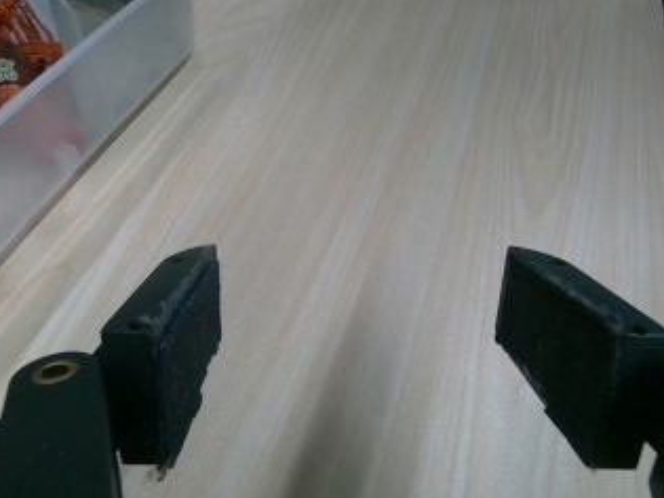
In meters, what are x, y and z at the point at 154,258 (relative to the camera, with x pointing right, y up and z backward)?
(-0.067, -0.004, -0.171)

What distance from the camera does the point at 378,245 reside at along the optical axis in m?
0.18

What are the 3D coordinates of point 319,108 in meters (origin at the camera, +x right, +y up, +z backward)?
(-0.006, 0.069, -0.226)

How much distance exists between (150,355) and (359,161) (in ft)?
0.52

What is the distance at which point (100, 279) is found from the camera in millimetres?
164

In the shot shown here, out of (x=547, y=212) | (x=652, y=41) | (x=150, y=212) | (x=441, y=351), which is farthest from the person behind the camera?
(x=652, y=41)

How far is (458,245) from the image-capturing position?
18.8 centimetres

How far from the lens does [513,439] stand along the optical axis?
148 millimetres

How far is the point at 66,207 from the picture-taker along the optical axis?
0.18 meters

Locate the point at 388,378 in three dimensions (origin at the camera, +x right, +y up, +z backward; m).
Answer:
(0.019, -0.044, -0.155)

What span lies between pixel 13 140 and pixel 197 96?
0.10 metres

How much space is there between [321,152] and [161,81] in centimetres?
9.2

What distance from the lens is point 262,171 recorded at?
200 mm

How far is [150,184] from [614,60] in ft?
0.89

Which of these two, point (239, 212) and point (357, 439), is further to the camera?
point (239, 212)

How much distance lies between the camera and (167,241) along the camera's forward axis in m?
0.18

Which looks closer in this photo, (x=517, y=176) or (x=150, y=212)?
(x=150, y=212)

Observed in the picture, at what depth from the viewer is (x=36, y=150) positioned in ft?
0.51

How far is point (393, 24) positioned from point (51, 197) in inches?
8.28

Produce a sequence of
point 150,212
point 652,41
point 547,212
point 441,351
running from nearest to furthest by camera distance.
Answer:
point 441,351 → point 150,212 → point 547,212 → point 652,41

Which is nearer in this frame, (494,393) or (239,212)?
(494,393)

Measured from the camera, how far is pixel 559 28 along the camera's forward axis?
288mm

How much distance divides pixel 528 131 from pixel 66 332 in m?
0.22
